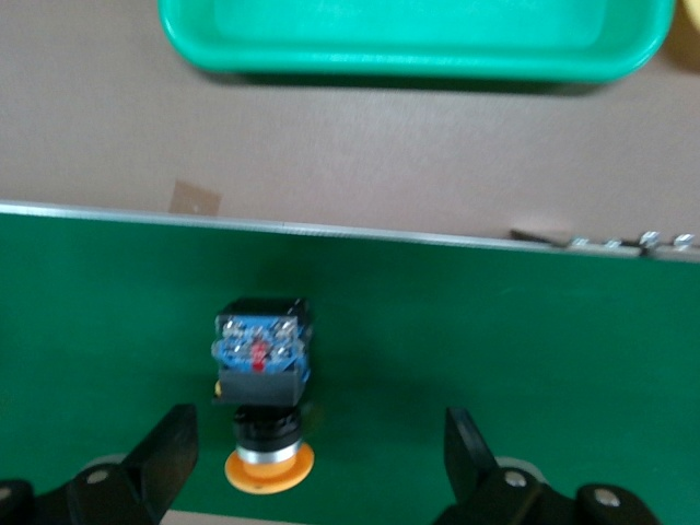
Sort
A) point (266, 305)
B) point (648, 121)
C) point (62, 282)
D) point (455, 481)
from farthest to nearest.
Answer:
1. point (648, 121)
2. point (62, 282)
3. point (266, 305)
4. point (455, 481)

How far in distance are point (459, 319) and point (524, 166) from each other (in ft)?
0.357

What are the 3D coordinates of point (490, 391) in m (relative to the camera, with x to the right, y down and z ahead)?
(0.064, 0.059, 0.195)

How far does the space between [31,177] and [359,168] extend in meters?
0.203

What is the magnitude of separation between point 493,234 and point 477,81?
0.087m

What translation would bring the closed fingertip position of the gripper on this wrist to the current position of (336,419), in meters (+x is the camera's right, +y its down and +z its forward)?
(0.003, 0.014, 0.037)

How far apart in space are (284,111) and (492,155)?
122mm

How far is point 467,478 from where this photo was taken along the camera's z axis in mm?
118

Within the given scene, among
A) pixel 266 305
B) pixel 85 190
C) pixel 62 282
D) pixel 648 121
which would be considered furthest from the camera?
pixel 85 190

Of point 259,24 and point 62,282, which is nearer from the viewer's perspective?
point 62,282

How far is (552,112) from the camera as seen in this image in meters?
0.235

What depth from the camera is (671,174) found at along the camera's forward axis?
0.238 meters

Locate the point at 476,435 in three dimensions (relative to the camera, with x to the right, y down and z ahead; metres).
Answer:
(0.037, 0.051, 0.126)

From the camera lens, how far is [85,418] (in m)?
0.208

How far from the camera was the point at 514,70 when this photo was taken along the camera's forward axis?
0.692 feet

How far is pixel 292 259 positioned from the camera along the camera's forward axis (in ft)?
0.616

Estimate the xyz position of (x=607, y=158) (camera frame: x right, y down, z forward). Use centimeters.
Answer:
(14.5, -6.0, 23.8)

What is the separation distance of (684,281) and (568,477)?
0.345 ft

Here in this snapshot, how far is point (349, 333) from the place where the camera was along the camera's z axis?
19.3cm

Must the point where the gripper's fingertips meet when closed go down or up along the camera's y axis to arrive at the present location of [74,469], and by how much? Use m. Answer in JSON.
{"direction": "down", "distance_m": 0.045}

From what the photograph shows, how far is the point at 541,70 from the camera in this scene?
210 mm

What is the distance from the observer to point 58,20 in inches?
9.48

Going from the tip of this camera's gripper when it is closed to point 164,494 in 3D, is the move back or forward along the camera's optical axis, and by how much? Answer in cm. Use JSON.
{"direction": "back", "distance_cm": 4.0}

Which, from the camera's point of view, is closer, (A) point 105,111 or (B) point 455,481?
(B) point 455,481

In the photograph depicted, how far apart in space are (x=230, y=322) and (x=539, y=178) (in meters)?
0.188

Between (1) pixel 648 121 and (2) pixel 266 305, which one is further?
(1) pixel 648 121

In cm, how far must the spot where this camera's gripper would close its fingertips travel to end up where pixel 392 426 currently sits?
5.0
